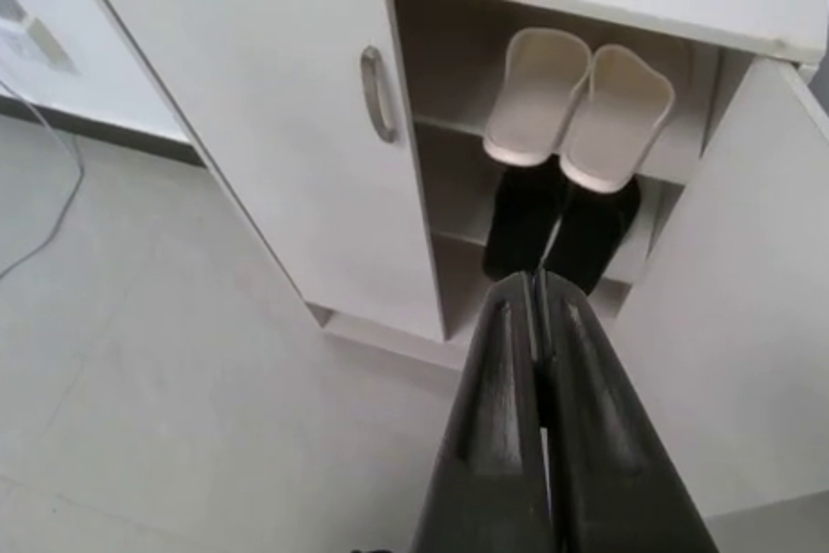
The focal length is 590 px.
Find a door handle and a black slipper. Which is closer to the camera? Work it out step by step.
Door handle: at (372, 60), depth ~ 47.9 cm
Black slipper: at (533, 187), depth ~ 86.4 cm
Comparison: 47.9 < 86.4
Closer to the camera: door handle
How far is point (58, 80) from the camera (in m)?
1.249
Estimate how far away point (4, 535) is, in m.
1.106
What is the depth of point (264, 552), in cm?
109.8
